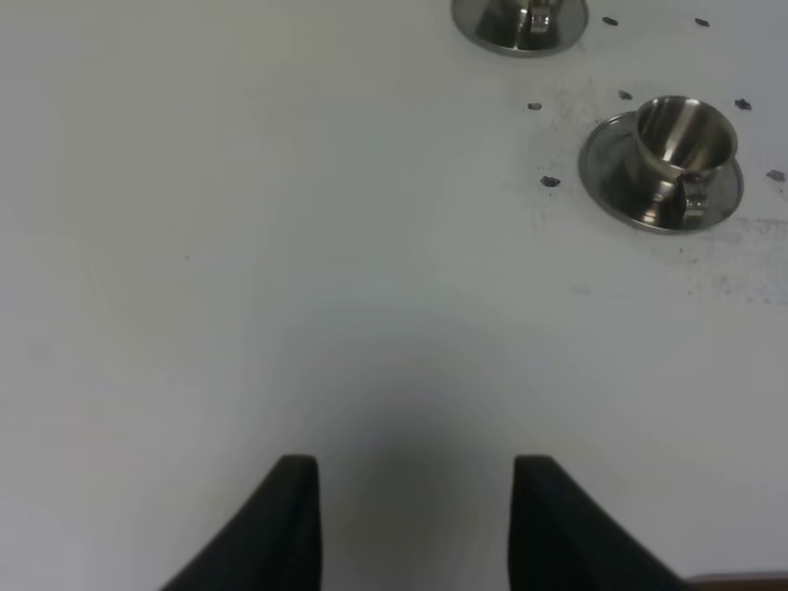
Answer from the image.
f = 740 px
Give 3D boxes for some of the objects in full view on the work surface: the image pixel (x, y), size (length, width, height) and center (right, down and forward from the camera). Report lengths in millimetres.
metal saucer: [603, 174], [93, 69, 19], [154, -67, 443] mm

